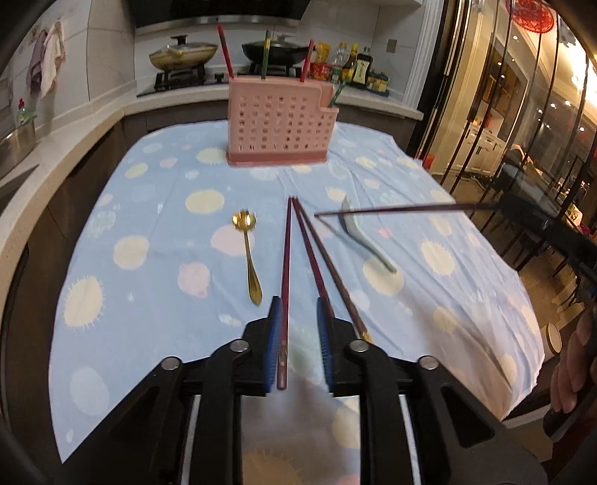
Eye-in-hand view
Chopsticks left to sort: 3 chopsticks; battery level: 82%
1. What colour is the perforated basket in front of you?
Pink.
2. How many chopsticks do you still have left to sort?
3 chopsticks.
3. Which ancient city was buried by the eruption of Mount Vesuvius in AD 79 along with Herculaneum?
Pompeii was buried by the eruption along with Herculaneum.
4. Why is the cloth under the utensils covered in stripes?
It isn't striped; it has spots.
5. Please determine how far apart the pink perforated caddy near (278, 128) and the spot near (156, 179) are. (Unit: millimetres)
~212mm
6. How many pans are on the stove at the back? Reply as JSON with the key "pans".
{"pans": 2}
